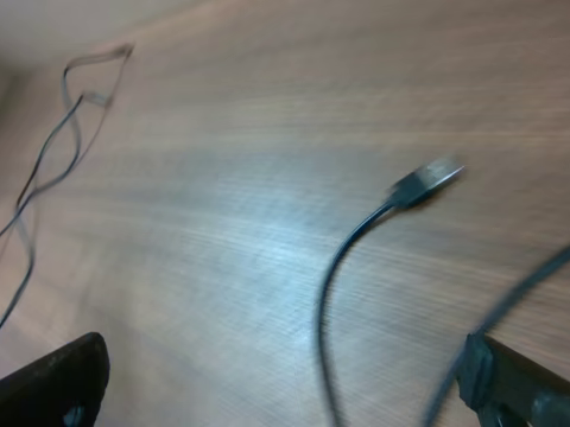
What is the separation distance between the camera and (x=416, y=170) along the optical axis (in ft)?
0.640

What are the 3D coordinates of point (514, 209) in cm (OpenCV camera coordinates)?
(9.8, -0.2, 16.2)

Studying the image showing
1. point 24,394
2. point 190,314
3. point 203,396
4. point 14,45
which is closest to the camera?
point 24,394

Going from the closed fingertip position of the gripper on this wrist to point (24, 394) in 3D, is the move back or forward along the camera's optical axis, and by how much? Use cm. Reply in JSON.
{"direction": "back", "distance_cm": 2.9}

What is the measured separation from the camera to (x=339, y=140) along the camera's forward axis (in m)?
0.233

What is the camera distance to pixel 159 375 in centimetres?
24.4

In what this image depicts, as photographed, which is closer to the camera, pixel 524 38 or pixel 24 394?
pixel 24 394

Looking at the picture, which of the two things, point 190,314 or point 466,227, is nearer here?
point 466,227

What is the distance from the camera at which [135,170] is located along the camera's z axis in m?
0.361

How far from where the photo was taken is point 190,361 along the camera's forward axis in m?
0.234

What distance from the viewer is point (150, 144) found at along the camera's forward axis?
0.365 metres

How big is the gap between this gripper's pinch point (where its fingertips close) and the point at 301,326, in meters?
0.108

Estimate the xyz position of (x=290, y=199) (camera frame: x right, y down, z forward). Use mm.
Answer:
(3, -8, 238)

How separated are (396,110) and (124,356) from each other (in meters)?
0.243

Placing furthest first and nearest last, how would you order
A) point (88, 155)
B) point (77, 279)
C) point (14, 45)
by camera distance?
point (14, 45) → point (88, 155) → point (77, 279)

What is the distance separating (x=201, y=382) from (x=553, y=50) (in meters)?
0.253

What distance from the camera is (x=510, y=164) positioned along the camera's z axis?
0.559 feet

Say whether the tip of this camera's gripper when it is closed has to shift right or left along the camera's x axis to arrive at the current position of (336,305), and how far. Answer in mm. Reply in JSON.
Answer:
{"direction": "right", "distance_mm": 25}

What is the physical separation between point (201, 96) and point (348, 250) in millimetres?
218

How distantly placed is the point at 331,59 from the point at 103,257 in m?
0.249

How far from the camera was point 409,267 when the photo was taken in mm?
180

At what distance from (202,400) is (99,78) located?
45.5 cm

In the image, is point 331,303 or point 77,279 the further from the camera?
point 77,279

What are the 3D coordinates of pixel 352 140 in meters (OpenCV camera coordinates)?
(0.040, -0.043, 0.228)

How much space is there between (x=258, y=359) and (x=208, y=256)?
8.2 centimetres

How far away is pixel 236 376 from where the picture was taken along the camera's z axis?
211 millimetres

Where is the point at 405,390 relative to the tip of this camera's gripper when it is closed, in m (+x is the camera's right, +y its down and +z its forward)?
(0.049, 0.040, 0.065)
